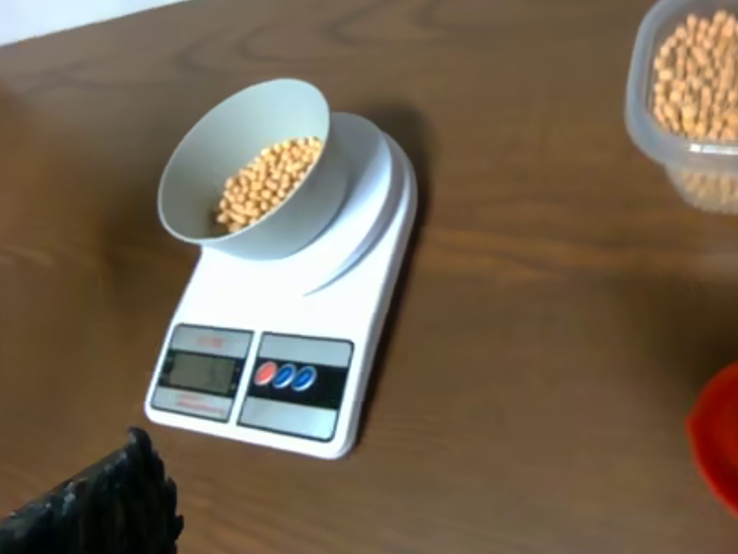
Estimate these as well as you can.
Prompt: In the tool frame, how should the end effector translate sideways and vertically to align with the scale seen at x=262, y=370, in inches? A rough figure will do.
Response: left: 4 inches, down: 5 inches

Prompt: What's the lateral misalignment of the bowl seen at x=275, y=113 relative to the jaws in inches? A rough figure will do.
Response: left: 4 inches

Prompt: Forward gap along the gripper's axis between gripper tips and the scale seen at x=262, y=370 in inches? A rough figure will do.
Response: 9 inches

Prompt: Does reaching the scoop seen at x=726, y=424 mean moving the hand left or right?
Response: right

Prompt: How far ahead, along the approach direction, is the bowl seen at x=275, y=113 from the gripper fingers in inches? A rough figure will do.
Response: 13 inches

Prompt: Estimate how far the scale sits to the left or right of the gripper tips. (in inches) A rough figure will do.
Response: left: 4 inches

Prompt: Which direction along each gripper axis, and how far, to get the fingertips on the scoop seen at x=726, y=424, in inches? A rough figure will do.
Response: right: 5 inches, down: 4 inches, forward: 5 inches

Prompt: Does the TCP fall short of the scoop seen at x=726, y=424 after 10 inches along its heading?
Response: no

